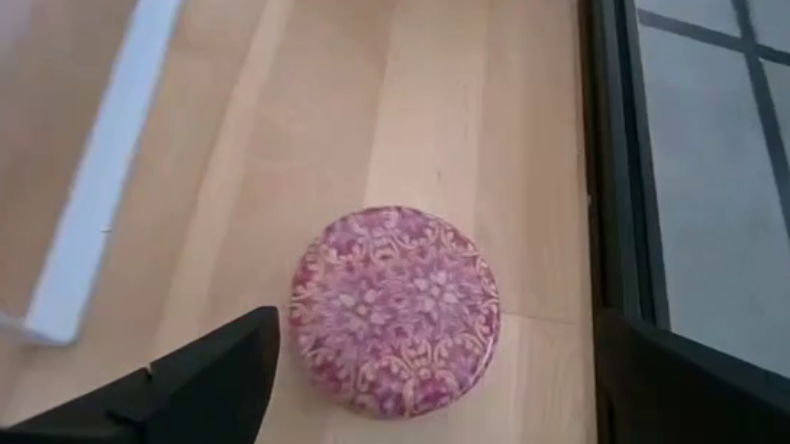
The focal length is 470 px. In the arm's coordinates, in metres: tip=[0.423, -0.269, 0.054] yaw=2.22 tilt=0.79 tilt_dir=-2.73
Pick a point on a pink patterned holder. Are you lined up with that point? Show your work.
Pink patterned holder: pixel (395, 311)
Where the gripper would land if lowered vertically: (414, 353)
Error right in the picture ≈ -0.005 m
Error up in the picture ≈ 0.011 m
Picture right, in the arm's axes = (cos(yaw), sin(yaw)) = (cos(2.22), sin(2.22)) = (-0.605, 0.797)
Picture up, in the arm's axes = (-sin(yaw), cos(yaw)) = (-0.797, -0.605)
Move = error right · picture right + error up · picture up = -0.005 · (-0.605, 0.797) + 0.011 · (-0.797, -0.605) = (-0.006, -0.011) m
Target = tip + move = (0.423, -0.269) + (-0.006, -0.011) = (0.417, -0.280) m
Distance to move = √((-0.006)² + (-0.011)²) = 0.013 m
Lined up (within 0.02 m)? 0.013 < 0.02, so yes
